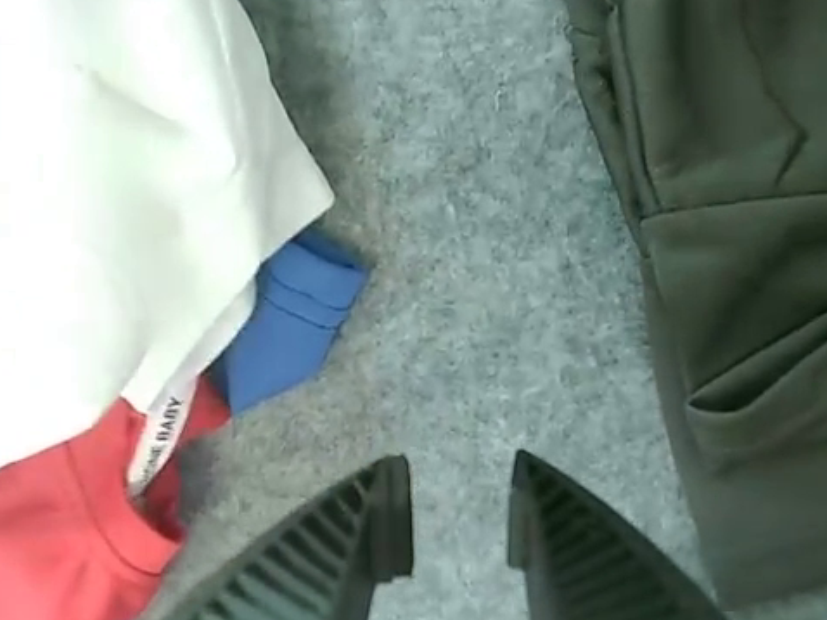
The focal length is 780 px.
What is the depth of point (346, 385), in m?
0.220
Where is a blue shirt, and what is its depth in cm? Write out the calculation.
Location: (296, 322)
Opposite edges: (241, 412), (332, 240)
Span in the image = √((332 - 241)² + (412 - 240)²) = 195 px
Actual span ≈ 5.5 cm
Distance from the camera = focal length · actual span / span in the image = 780 · 5.5 / 195 = 22.0 cm
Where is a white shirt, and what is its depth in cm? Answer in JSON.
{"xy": [42, 193], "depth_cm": 14.8}
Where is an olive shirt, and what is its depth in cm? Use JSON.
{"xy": [805, 193], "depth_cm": 19.8}
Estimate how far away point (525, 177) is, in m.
0.206
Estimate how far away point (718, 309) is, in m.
0.203
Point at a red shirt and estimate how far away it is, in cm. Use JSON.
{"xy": [11, 591], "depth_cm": 20.9}
